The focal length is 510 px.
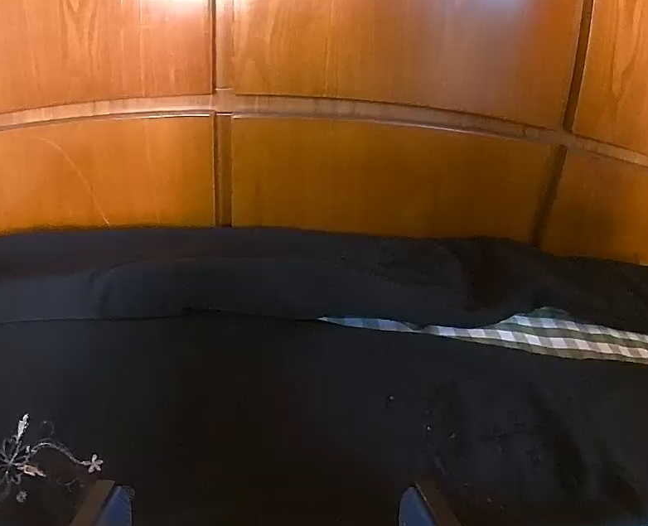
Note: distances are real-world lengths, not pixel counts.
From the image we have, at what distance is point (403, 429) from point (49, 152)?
18.36 inches

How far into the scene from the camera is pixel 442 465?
29.0 centimetres

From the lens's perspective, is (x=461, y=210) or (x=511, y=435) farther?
(x=461, y=210)

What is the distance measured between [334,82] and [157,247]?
24.5 cm

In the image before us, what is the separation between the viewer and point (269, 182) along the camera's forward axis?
54.6 cm

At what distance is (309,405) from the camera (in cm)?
32.3

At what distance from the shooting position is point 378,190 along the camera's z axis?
562 mm

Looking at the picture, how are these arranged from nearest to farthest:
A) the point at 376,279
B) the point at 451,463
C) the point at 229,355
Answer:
1. the point at 451,463
2. the point at 229,355
3. the point at 376,279

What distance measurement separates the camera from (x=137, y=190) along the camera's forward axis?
53.5 centimetres

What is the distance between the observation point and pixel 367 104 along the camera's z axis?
513 mm

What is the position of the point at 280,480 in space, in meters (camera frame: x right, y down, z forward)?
(-0.024, 0.125, 0.272)

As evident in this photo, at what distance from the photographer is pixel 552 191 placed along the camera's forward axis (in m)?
0.576

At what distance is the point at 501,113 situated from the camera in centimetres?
52.5

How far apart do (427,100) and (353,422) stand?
1.158 feet

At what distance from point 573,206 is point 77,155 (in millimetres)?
590

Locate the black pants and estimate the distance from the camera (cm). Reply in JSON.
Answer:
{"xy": [275, 419], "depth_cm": 31.1}

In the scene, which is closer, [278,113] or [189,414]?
[189,414]

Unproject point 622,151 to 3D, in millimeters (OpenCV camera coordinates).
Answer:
(378, -155, 552)
